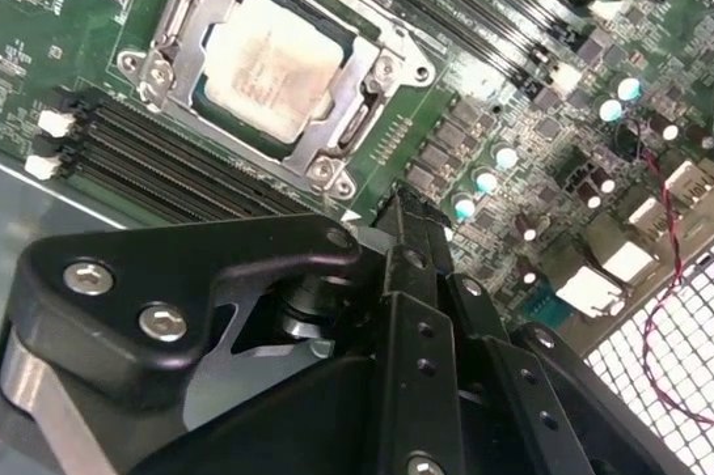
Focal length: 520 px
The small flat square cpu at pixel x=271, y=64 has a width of 4.7 cm.
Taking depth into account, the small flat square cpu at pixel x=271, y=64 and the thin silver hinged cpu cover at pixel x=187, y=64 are 3.1 cm apart.
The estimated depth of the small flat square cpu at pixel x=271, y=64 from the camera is 18.5 cm.
